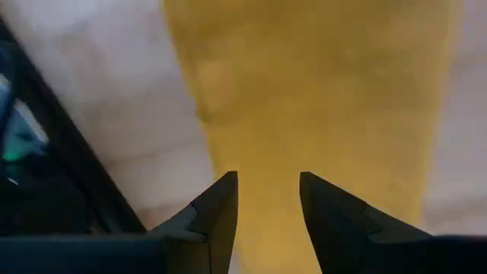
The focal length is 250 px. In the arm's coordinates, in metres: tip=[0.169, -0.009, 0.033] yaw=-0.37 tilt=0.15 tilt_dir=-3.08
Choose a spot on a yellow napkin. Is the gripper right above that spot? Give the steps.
Yellow napkin: at (319, 99)
Where the gripper would land: (272, 140)
Offset right in the picture ≈ 0.025 m
Offset up in the picture ≈ 0.027 m
Picture right, in the arm's axes = (cos(yaw), sin(yaw)) = (cos(-0.37), sin(-0.37)) = (0.932, -0.362)
Picture up, in the arm's axes = (-sin(yaw), cos(yaw)) = (0.362, 0.932)
Move = offset right × picture right + offset up × picture up = 0.025 × (0.932, -0.362) + 0.027 × (0.362, 0.932) = (0.033, 0.016) m
New position = tip + move = (0.169, -0.009) + (0.033, 0.016) = (0.202, 0.007) m
Distance to move = √(0.033² + 0.016²) = 0.037 m
Lined up (within 0.02 m)? 0.037 ≥ 0.02, so no
